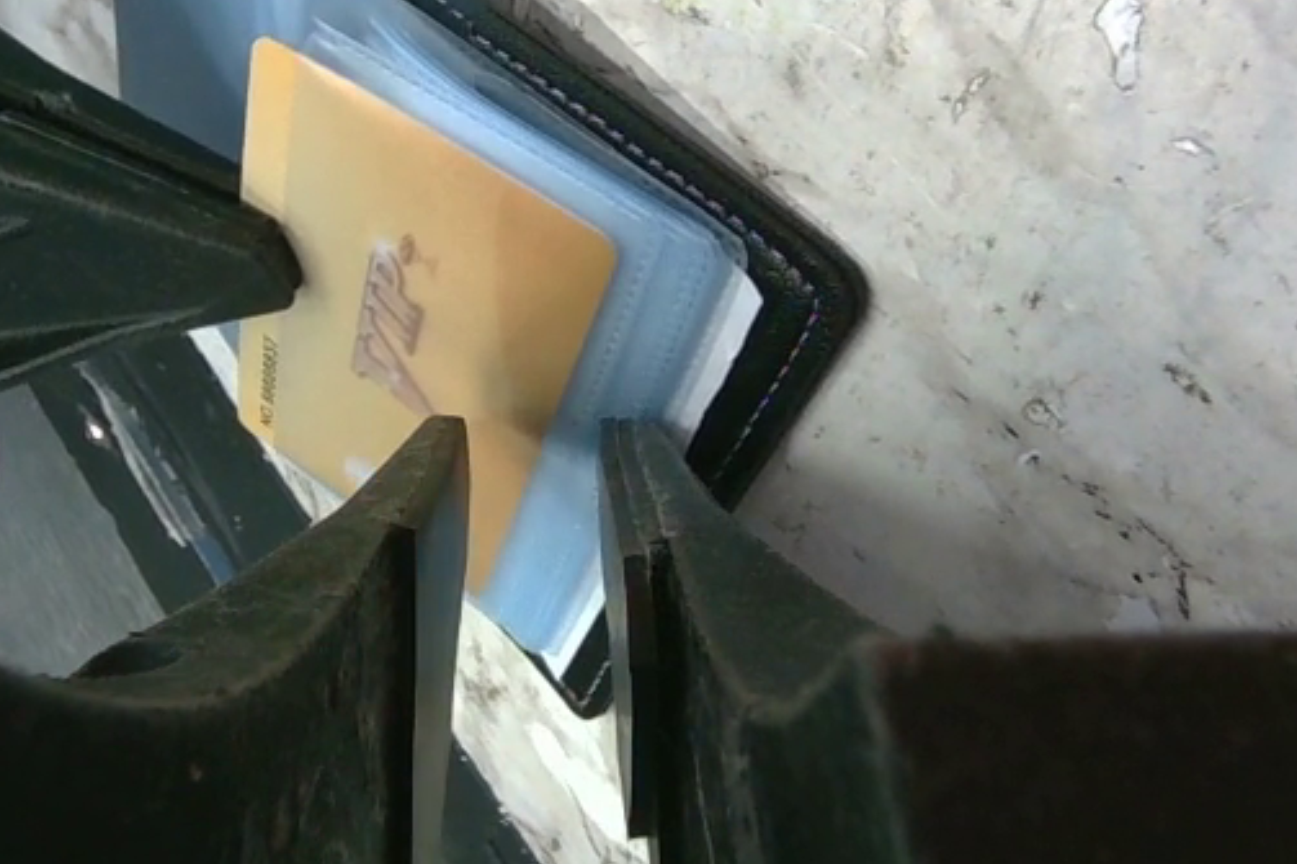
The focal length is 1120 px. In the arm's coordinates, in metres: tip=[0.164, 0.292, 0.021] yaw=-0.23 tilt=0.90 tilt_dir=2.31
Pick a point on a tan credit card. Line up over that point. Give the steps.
Tan credit card: at (457, 272)
Spot straight below the gripper: (557, 428)
Offset right in the image ≈ -0.013 m
Offset up in the image ≈ 0.021 m
Image right, in the arm's axes = (cos(yaw), sin(yaw)) = (cos(-0.23), sin(-0.23)) = (0.974, -0.228)
Image up, in the arm's axes = (-sin(yaw), cos(yaw)) = (0.228, 0.974)
Move = offset right × image right + offset up × image up = -0.013 × (0.974, -0.228) + 0.021 × (0.228, 0.974) = (-0.008, 0.023) m
Goal = tip + move = (0.164, 0.292) + (-0.008, 0.023) = (0.156, 0.315) m
Distance to move = √((-0.008)² + 0.023²) = 0.024 m
Lined up before the move (within 0.02 m)? 0.024 ≥ 0.02, so no
